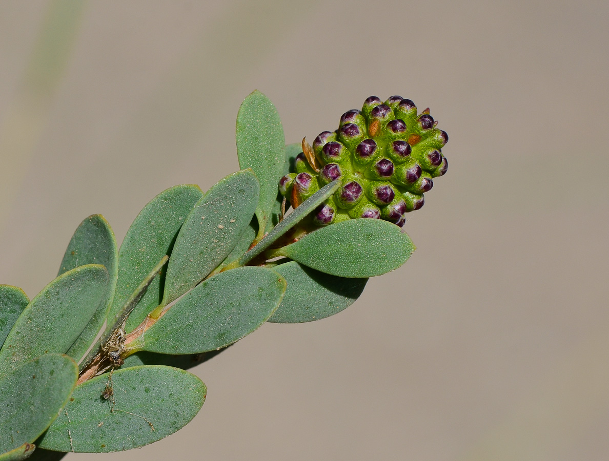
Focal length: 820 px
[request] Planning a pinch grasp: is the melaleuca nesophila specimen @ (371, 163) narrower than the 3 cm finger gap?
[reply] Yes
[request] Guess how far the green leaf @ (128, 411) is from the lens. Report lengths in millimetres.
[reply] 89 mm
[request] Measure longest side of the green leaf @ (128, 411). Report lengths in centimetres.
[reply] 1.9 cm
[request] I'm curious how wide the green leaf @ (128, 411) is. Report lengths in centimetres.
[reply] 0.8 cm
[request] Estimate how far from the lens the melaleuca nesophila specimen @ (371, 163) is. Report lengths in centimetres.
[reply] 10.0 cm
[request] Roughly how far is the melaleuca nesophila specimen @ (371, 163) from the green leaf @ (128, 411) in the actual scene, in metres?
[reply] 0.040 m
